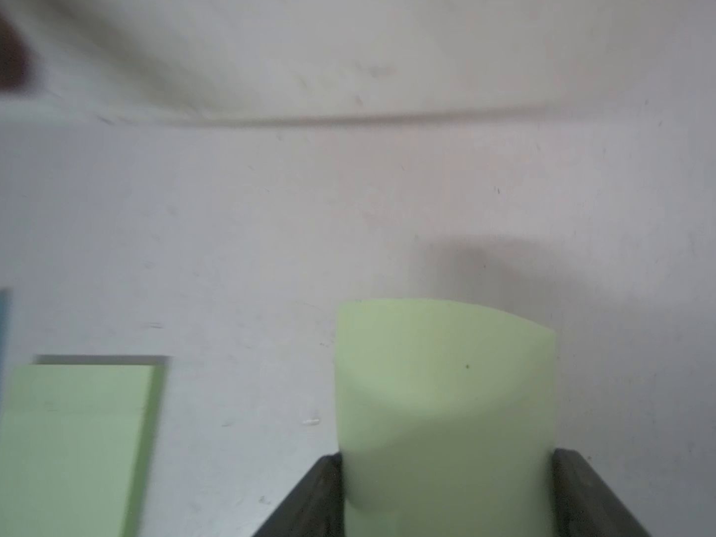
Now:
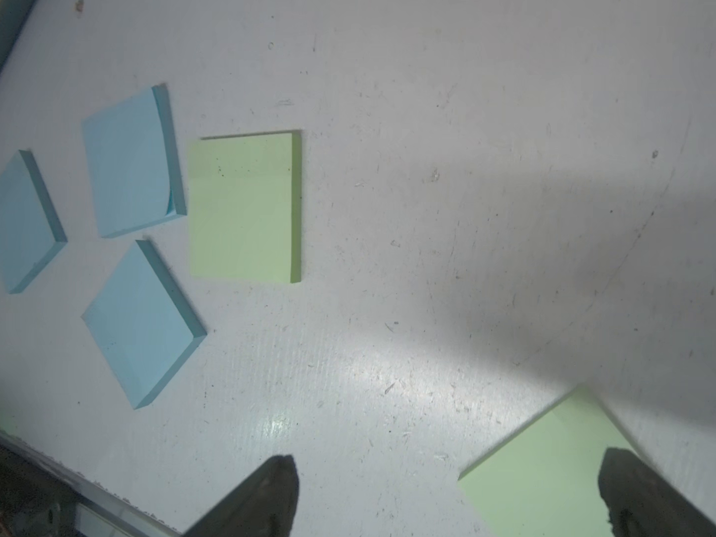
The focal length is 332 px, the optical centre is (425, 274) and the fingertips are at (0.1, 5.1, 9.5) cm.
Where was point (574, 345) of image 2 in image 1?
out of view
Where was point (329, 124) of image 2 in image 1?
[202, 353]
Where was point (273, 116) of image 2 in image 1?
[136, 339]
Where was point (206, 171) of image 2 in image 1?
[29, 404]
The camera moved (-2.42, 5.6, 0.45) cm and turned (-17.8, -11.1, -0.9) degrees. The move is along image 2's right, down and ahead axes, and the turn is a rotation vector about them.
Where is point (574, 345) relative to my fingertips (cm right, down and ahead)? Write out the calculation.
Match in image 1: out of view, so can't triangulate
Depth by eye ≈ 14.8 cm
Right of the camera ≈ 6.6 cm
Down from the camera ≈ 2.9 cm
Offset = (right, down, depth) - fingertips = (6.6, 2.9, 14.8) - (0.1, 5.1, 9.5) = (6.5, -2.2, 5.3) cm
Would the fingertips close on that exact spot? no
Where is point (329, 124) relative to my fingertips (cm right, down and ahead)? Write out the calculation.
Match in image 1: (202, 353)
Lens distortion: small, but non-square pixels can throw off triangulation
Depth by eye ≈ 17.8 cm
Right of the camera ≈ -5.2 cm
Down from the camera ≈ -7.6 cm
Offset = (right, down, depth) - fingertips = (-5.2, -7.6, 17.8) - (0.1, 5.1, 9.5) = (-5.3, -12.7, 8.3) cm
Would the fingertips close on that exact spot? no
